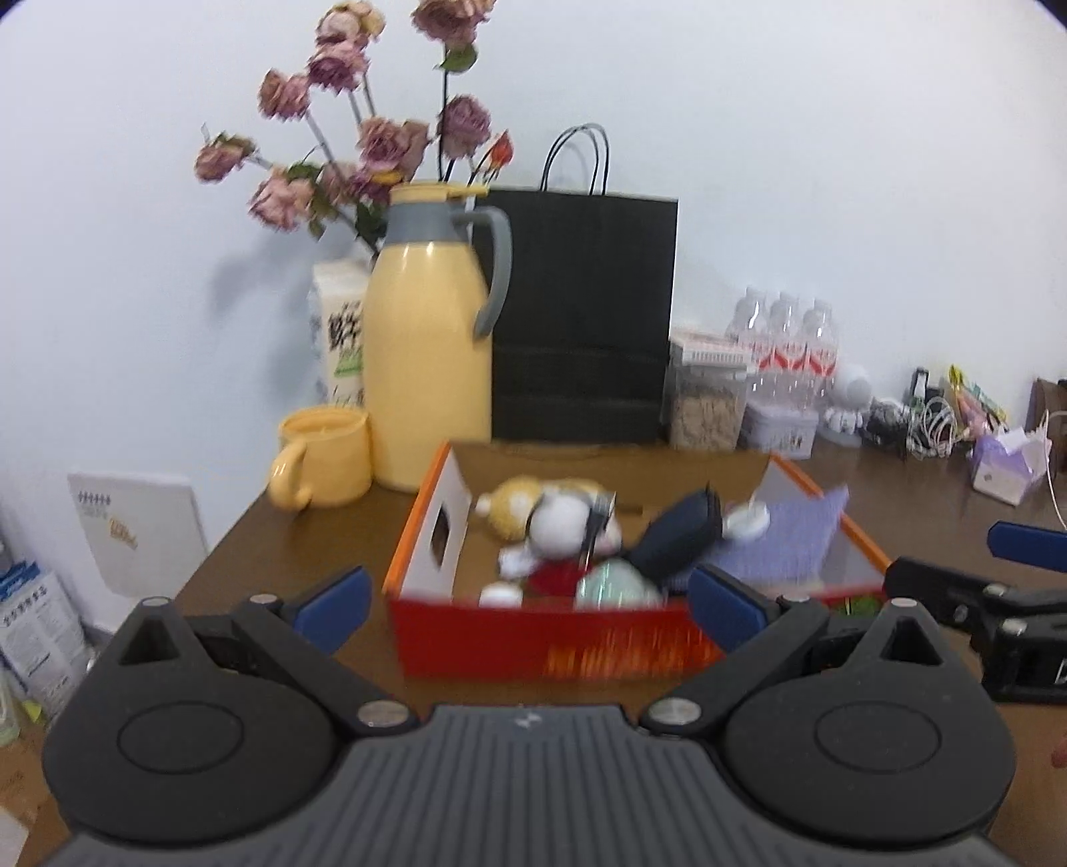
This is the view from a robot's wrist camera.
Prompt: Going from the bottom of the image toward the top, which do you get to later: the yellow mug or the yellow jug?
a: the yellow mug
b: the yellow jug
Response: b

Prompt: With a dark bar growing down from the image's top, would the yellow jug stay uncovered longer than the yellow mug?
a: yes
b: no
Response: b

